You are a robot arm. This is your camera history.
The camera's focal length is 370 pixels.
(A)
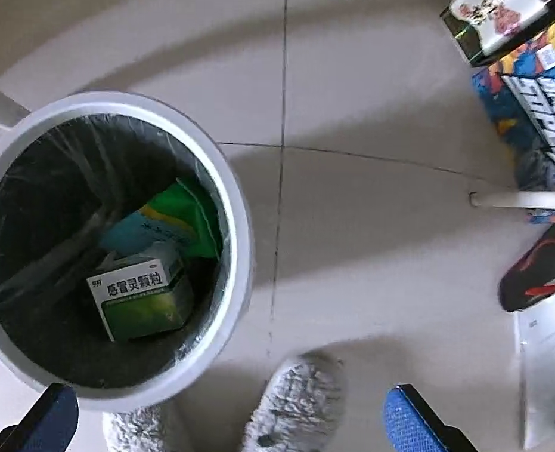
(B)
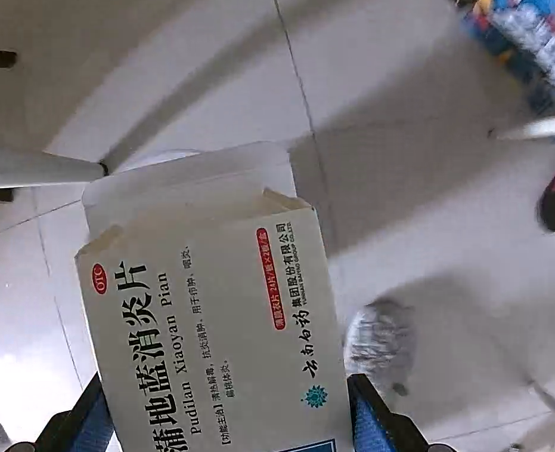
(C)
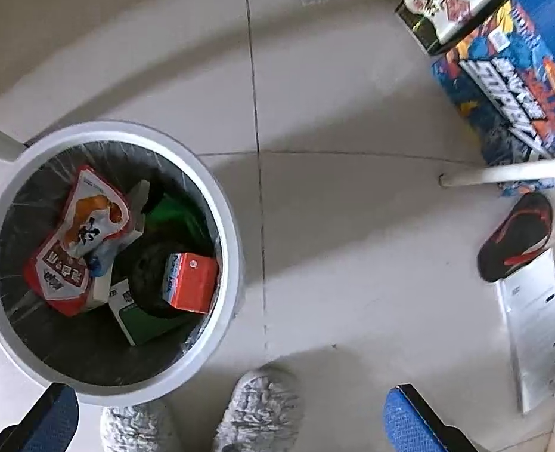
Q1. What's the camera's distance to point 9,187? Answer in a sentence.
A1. The depth is 27.0 cm.

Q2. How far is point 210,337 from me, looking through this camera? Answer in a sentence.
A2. I'd estimate 28.1 cm.

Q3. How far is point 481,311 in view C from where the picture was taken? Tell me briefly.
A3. Depth: 60.3 cm.

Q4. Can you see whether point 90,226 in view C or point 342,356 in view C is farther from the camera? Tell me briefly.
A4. Point 342,356 in view C, by depth.

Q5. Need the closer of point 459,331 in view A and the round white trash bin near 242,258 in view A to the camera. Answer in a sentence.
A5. The round white trash bin near 242,258 in view A is nearer the lens.

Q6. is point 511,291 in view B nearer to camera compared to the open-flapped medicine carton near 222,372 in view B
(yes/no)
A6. No

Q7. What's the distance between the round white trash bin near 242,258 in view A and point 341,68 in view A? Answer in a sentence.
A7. I'd say 42.4 cm.

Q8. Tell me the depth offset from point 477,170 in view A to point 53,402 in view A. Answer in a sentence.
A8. I'd say -47.8 cm.

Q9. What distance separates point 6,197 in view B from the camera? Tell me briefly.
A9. Maybe 67.9 cm.

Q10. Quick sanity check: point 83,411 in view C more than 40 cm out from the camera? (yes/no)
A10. Yes

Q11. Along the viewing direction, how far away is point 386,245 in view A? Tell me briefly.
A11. Roughly 53.6 cm.

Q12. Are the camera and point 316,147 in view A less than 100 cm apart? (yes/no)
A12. Yes

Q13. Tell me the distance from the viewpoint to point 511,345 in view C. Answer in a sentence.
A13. It's roughly 60.6 cm from the lens.

